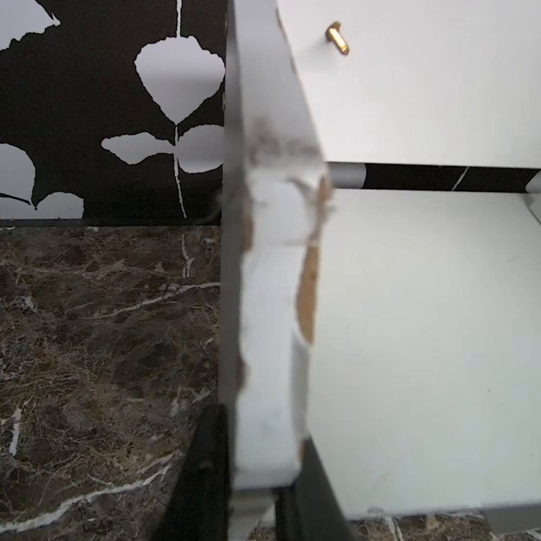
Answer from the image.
Q1. What forward advance puts the fingertips level with the brass screw at (332,34)?
Options: 382mm | 91mm | 44mm | 186mm
A1. 91mm

Q2. to point at the brass screw at (332,34) how must the gripper move in left right and up down
Options: 31mm to the left / 87mm up | 31mm to the right / 87mm up | 31mm to the right / 87mm down | 31mm to the left / 87mm down
A2. 31mm to the right / 87mm up

